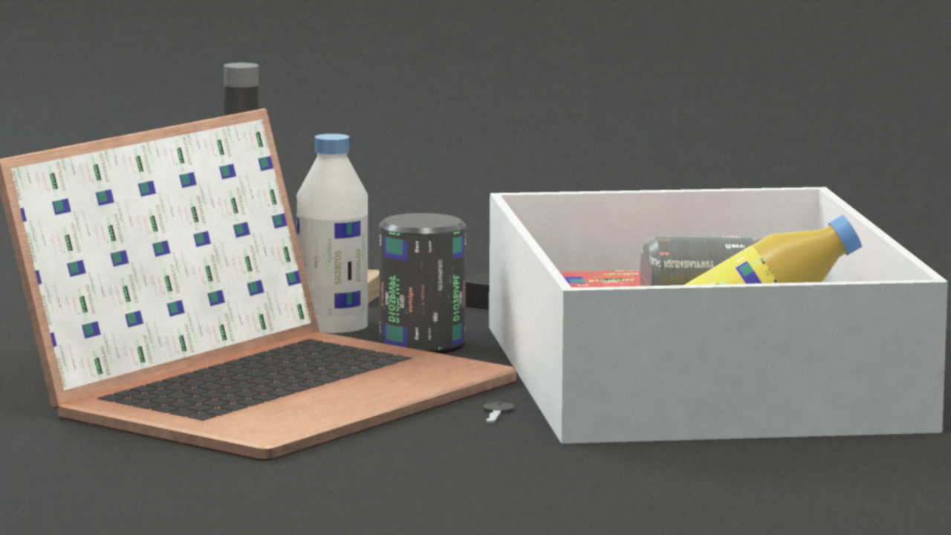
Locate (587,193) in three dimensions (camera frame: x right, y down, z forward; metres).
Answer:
(0.098, -0.065, 2.948)

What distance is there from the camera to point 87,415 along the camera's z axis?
262.5cm

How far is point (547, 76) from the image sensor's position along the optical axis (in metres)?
4.41

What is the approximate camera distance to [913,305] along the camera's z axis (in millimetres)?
2596

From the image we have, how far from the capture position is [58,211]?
2677mm

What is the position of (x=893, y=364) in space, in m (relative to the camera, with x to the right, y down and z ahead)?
(0.323, 0.075, 2.604)

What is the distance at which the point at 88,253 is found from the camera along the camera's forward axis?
8.841ft

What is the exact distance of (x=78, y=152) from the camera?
8.879ft

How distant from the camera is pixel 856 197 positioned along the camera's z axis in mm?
3588

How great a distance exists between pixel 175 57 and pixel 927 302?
2121 millimetres

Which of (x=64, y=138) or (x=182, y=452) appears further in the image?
(x=64, y=138)

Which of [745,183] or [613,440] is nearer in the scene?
[613,440]

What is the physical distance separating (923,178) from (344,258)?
3.219ft

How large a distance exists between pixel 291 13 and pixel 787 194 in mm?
2124

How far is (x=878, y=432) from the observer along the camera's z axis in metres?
2.61

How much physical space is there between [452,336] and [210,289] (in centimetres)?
21.7

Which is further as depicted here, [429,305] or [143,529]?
[429,305]

